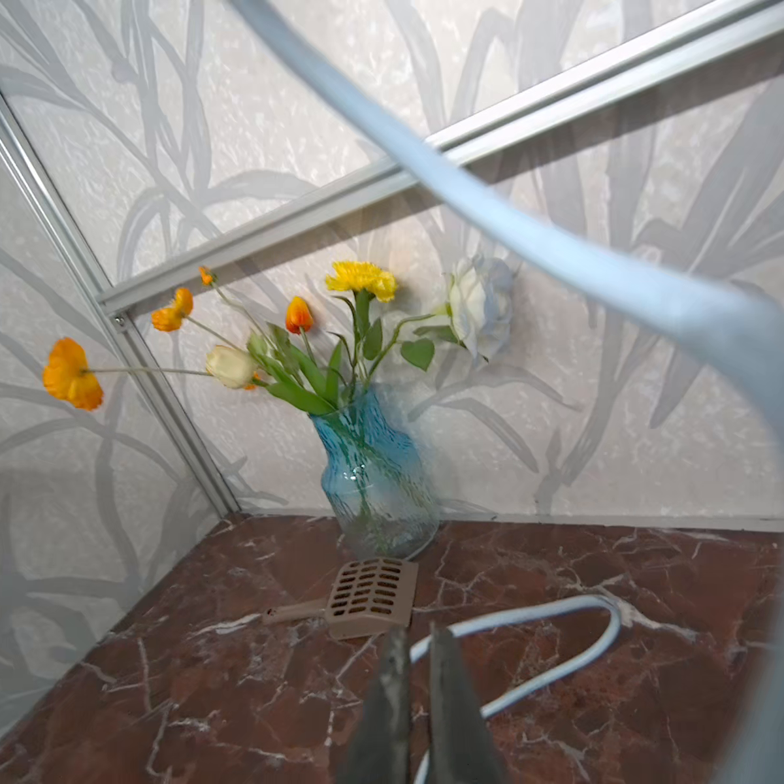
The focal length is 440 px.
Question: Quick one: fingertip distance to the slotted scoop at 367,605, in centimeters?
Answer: 40.7

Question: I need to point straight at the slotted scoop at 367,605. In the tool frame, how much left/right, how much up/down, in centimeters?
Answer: left: 5.5, down: 30.7

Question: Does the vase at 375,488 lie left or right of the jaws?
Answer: left

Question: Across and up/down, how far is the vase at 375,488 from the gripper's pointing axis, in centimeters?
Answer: left: 5.1, down: 23.5

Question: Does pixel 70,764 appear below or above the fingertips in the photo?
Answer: below

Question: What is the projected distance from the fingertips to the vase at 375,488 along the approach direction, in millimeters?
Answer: 355

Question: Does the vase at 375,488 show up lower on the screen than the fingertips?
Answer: no

